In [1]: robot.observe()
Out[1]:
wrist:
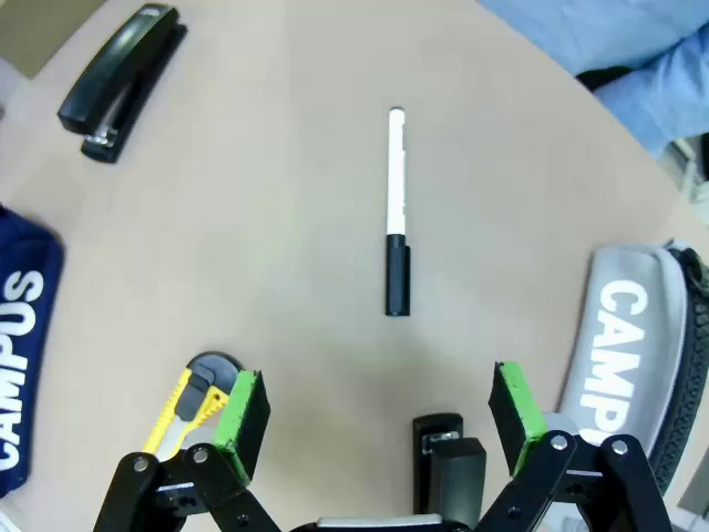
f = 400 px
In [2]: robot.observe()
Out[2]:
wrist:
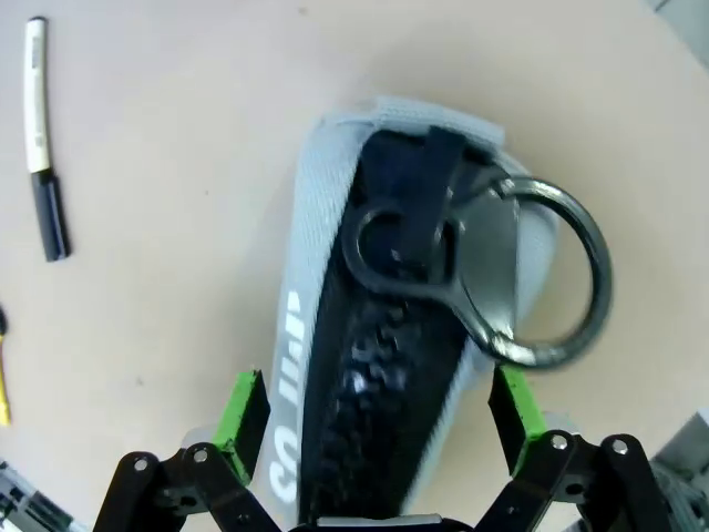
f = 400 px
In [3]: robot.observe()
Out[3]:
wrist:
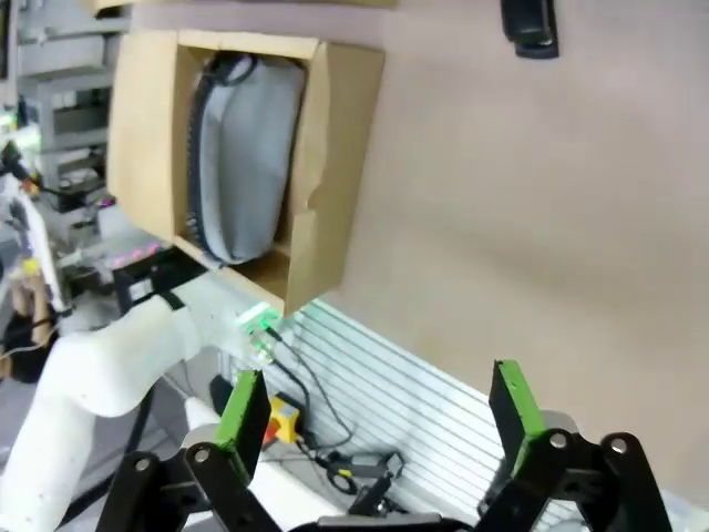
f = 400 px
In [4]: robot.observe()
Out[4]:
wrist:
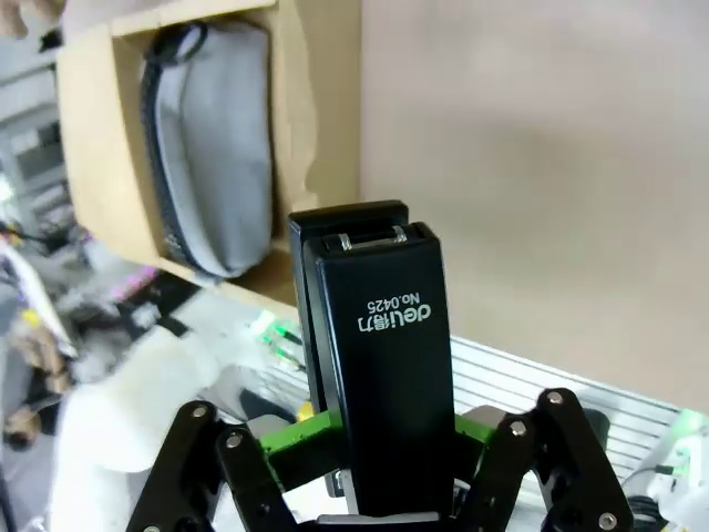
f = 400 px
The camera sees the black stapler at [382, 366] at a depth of 0.095 m.
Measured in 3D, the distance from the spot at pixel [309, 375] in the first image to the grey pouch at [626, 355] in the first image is 0.216 m.
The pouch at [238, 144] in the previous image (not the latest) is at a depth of 0.349 m.
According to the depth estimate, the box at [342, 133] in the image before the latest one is 0.308 m from the camera.
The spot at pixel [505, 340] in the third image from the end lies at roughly 0.101 m from the camera.
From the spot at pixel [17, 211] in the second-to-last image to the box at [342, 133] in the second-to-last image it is 2.725 m.
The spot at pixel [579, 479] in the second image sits 0.082 m from the camera.
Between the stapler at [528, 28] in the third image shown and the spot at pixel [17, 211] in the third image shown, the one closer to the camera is the stapler at [528, 28] in the third image shown.
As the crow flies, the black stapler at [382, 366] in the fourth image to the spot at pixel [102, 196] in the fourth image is 0.409 m.
